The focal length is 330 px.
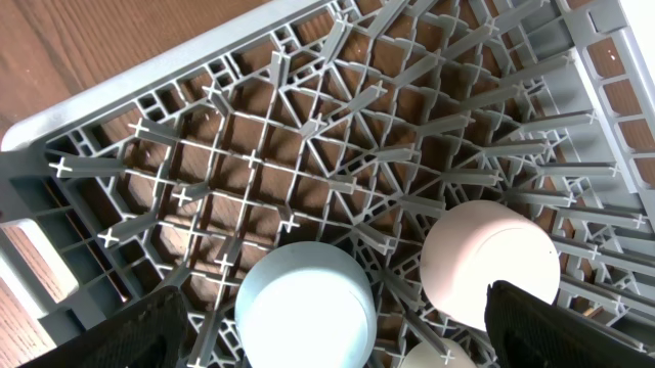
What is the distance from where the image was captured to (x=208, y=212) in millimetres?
321

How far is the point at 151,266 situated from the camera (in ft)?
1.009

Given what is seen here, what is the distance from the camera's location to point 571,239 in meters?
0.357

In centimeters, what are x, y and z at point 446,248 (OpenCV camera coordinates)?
(10.3, 5.6, 29.0)

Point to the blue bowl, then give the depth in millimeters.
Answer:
(305, 306), 247 millimeters

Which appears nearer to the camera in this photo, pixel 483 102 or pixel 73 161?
pixel 73 161

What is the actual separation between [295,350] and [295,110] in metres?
0.213

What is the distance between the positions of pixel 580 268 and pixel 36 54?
609mm

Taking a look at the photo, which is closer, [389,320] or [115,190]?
[115,190]

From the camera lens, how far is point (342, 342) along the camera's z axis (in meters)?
0.251

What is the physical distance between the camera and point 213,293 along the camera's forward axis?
1.054ft

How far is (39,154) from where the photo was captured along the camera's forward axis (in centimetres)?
27.2

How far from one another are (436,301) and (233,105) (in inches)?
10.41

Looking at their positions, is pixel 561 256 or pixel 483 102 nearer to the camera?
pixel 483 102

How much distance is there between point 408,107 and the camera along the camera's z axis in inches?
13.92

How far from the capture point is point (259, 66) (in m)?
0.324

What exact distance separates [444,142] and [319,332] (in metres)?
0.234

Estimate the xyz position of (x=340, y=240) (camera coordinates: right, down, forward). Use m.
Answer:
(0.011, 0.056, 0.335)
